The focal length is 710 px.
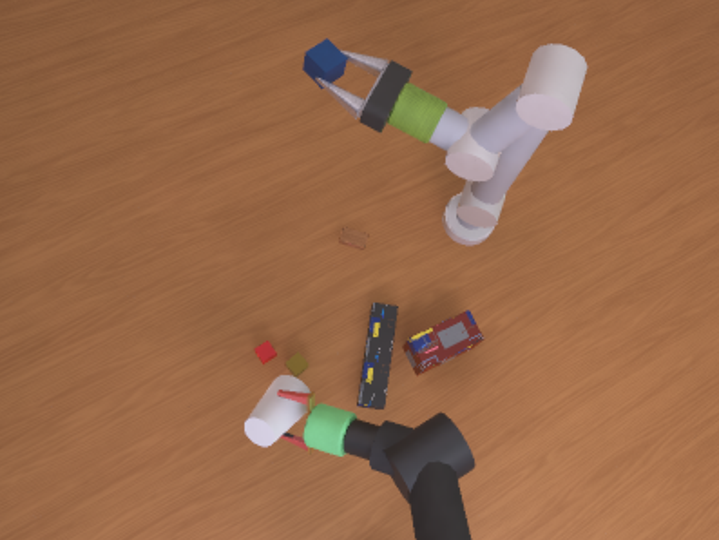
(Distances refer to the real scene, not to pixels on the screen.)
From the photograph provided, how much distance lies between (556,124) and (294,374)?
0.637m

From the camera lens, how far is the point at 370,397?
1.261m

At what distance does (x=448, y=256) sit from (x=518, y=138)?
408 millimetres

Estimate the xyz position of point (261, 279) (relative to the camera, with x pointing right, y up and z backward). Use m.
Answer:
(-0.179, -0.017, -1.343)

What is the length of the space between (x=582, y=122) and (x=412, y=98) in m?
0.626

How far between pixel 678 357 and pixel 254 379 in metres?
0.836

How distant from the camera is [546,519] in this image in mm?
1259

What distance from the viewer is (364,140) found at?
57.26 inches

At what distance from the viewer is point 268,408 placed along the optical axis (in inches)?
39.57

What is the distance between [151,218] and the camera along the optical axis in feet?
4.457

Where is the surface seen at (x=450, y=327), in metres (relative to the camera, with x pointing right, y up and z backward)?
(0.164, -0.102, -1.266)

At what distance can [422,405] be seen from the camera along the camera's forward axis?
1301 mm

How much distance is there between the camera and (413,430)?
955 millimetres

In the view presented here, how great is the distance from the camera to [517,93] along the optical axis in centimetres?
96.7
